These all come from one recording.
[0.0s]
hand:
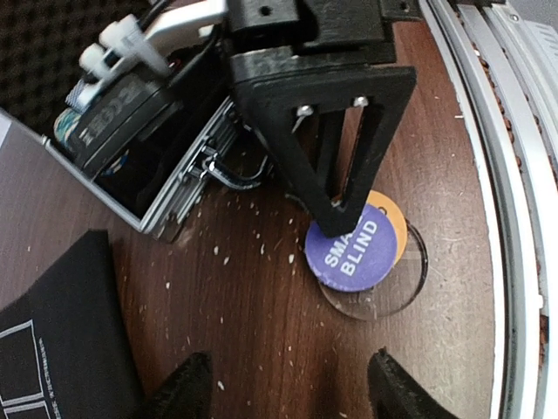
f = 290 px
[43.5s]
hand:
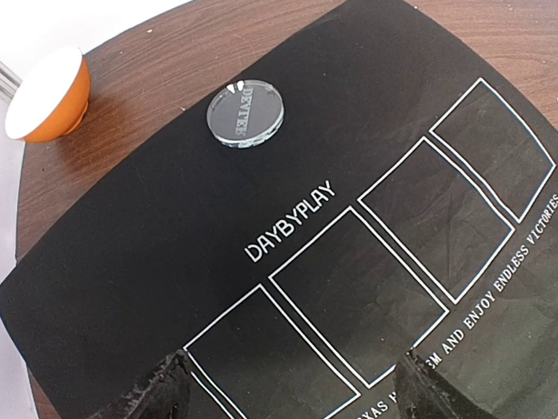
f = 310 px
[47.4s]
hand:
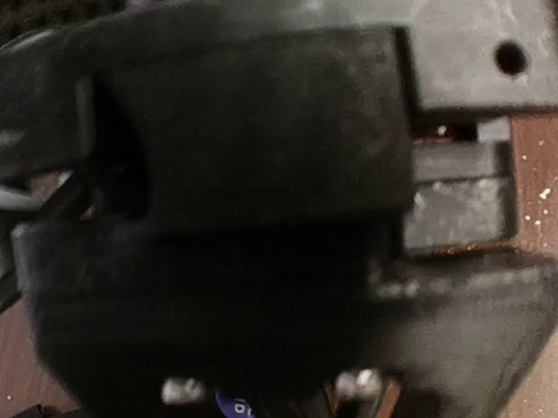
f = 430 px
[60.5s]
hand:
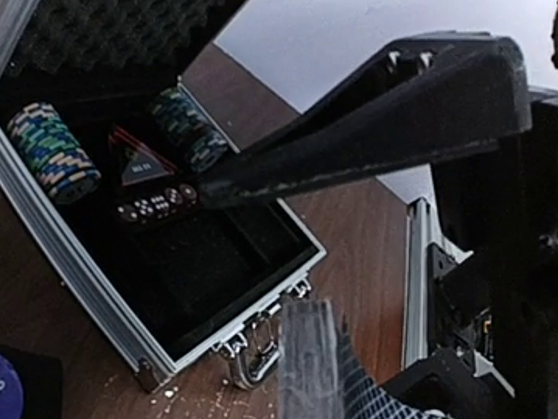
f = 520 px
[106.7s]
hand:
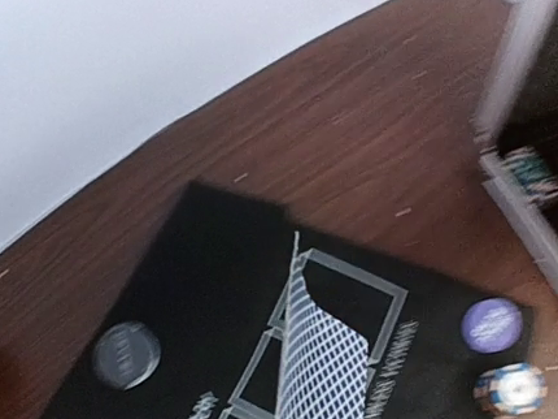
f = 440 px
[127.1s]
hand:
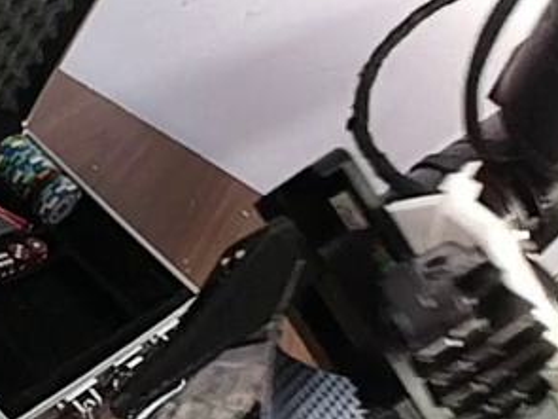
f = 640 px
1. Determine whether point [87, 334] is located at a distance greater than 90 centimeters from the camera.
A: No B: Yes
A
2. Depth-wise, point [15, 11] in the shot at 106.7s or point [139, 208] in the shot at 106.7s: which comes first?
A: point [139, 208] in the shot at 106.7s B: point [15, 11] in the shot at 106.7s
B
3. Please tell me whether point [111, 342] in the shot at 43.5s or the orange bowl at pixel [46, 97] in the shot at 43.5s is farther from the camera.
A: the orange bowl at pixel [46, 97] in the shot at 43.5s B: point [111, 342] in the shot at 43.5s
A
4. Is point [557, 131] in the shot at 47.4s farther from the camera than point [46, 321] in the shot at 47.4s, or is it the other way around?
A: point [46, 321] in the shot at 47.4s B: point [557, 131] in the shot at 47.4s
B
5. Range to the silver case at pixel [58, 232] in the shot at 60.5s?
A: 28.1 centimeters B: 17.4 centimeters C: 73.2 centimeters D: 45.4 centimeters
A
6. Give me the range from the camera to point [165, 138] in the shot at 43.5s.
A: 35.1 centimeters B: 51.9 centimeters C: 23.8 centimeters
C
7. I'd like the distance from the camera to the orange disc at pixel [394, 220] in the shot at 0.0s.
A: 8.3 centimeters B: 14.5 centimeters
B
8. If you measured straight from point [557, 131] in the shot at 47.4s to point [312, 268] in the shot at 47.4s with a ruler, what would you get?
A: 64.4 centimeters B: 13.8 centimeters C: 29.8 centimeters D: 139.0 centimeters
C
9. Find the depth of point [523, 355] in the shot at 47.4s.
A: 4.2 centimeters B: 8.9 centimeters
A
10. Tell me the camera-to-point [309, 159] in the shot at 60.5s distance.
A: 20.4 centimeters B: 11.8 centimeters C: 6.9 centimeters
B
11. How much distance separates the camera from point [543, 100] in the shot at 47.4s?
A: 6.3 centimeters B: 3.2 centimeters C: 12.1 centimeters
B
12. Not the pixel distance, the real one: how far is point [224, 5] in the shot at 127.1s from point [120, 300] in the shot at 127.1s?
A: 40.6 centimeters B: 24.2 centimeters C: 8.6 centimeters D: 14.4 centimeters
A
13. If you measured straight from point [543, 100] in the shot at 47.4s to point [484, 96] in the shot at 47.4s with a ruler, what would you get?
0.6 centimeters
